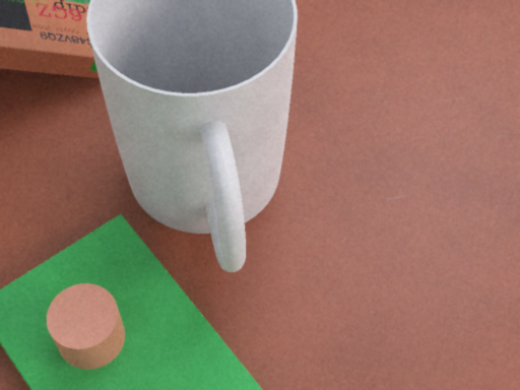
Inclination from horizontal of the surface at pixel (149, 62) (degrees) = 88
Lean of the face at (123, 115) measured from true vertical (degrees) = 1
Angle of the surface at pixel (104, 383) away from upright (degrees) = 90
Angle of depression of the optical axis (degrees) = 58
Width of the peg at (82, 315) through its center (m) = 0.03
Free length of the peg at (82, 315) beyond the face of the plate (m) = 0.02
